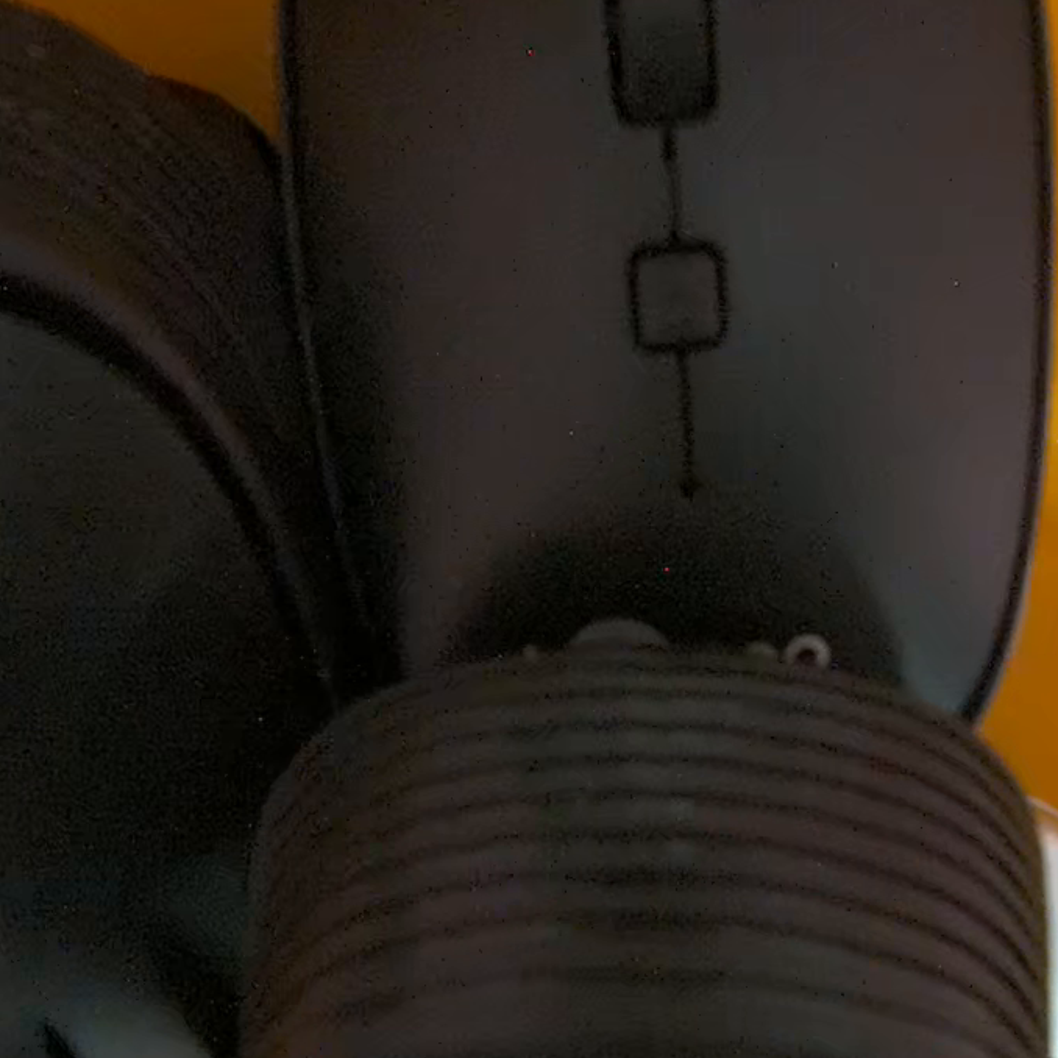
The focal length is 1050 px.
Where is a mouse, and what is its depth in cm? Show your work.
Position in the image: (667, 19)
Endpoints: (289, 162), (1050, 162)
Size in pixels = 1050 - 289 = 761 px
Physical size ≈ 5.7 cm
Depth = focal length * physical size / size in pixels = 1050 * 5.7 / 761 = 7.9 cm
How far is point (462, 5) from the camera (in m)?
0.073
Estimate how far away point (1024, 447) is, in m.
0.085
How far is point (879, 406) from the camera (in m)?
0.081
